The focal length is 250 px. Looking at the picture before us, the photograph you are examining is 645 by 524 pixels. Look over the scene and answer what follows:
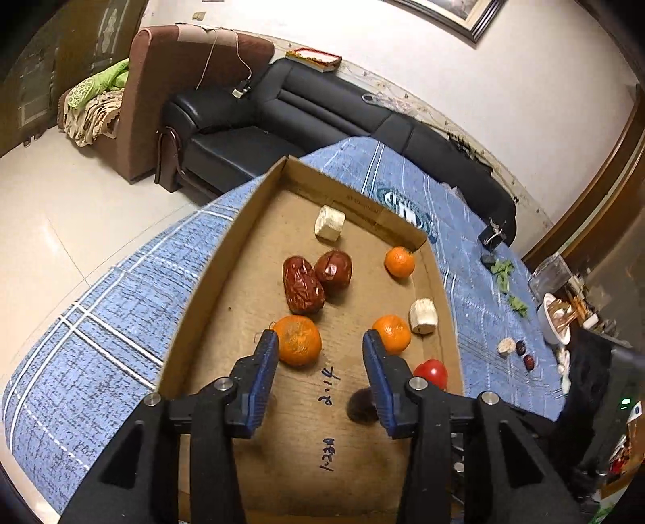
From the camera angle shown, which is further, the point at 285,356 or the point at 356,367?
the point at 356,367

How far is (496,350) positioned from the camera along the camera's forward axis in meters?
0.29

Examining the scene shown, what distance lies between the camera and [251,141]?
3.640 feet

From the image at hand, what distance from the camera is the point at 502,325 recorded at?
33.4 cm

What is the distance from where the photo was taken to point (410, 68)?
106.2 centimetres

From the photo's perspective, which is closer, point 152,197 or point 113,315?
point 113,315

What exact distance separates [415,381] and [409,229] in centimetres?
24.6

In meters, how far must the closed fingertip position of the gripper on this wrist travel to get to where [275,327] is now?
0.03

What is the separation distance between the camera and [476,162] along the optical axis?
1180 mm

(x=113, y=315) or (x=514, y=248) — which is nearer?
(x=113, y=315)

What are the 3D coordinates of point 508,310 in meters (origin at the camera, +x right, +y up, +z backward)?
(0.360, -0.077, -0.374)

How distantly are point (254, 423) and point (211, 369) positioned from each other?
0.07m

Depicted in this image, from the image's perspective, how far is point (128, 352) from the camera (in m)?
0.11

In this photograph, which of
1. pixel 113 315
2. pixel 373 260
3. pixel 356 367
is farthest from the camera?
pixel 373 260

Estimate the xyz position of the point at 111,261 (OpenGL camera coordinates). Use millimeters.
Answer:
(-938, 44, -816)

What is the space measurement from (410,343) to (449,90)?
1595 mm

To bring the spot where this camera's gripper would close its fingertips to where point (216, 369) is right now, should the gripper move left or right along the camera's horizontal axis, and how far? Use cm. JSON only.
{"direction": "left", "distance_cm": 6.2}

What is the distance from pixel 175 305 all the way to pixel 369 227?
230 mm

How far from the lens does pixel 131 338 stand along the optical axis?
0.11 meters

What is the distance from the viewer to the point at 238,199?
0.771ft

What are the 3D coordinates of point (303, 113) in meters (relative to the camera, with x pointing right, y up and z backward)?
(-0.102, 0.896, -1.203)

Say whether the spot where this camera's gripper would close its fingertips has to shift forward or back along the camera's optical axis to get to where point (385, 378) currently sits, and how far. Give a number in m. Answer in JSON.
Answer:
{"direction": "back", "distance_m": 0.049}

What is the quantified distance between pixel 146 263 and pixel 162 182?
140.8 cm

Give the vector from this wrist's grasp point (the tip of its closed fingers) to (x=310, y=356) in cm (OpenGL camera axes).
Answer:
(-0.6, -1.6, -1.1)

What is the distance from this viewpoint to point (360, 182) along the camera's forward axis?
397 mm

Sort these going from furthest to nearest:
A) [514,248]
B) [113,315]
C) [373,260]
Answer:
[514,248]
[373,260]
[113,315]

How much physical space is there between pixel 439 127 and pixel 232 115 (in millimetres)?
1199
